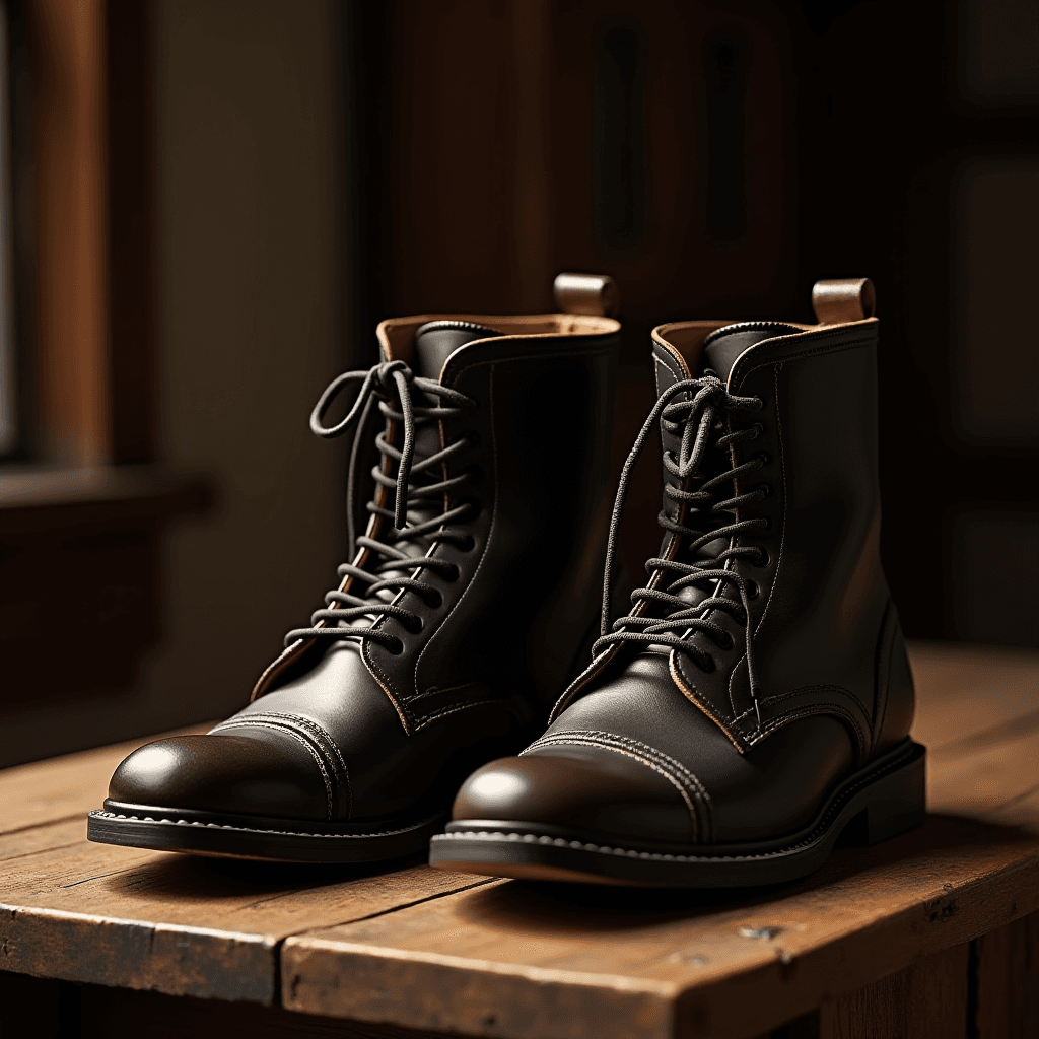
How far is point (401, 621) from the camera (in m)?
1.387
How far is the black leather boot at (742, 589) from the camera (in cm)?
134.9
